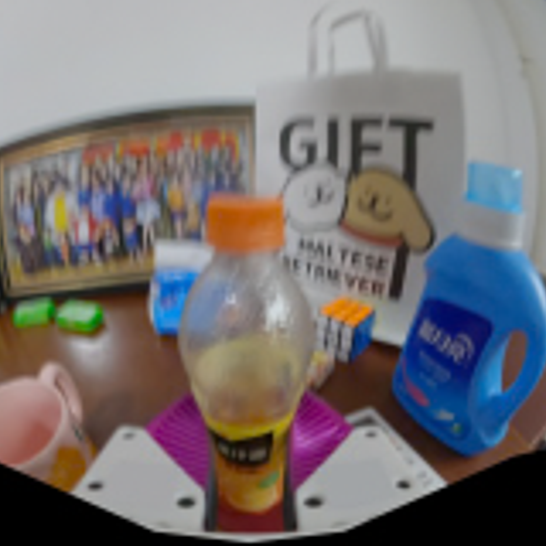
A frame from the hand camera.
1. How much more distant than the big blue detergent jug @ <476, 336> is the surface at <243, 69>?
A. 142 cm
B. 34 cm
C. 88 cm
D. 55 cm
B
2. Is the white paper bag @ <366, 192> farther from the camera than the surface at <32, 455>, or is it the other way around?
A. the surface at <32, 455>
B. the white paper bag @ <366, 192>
B
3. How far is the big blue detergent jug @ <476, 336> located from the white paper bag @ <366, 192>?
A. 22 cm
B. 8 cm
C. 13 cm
A
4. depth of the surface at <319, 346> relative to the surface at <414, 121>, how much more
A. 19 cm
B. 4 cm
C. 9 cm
C
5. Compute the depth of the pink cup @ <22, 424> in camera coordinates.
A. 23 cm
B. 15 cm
B
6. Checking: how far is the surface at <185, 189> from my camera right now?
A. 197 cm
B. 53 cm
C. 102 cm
B
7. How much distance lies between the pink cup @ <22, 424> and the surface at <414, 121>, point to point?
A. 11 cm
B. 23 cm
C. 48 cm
C
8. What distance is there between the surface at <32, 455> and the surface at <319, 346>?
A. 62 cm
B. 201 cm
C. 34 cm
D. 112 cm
C
